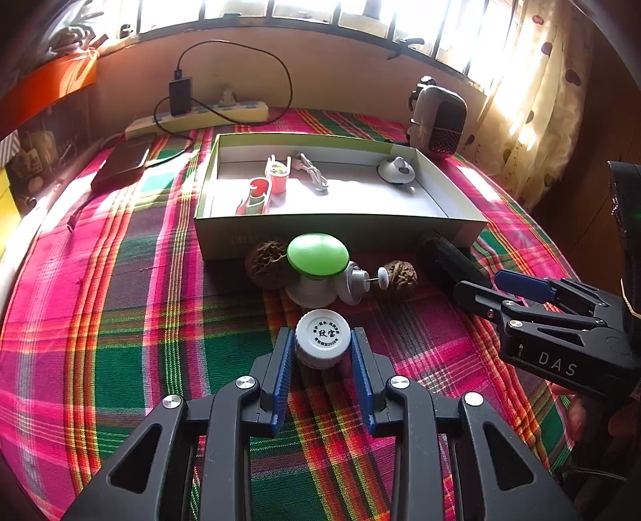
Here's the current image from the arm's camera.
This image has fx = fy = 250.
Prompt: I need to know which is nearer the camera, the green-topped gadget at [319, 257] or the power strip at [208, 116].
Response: green-topped gadget

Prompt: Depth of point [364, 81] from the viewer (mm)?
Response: 444

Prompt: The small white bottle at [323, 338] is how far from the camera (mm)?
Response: 112

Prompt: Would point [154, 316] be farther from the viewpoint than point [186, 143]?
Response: No.

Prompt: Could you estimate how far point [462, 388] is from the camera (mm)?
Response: 123

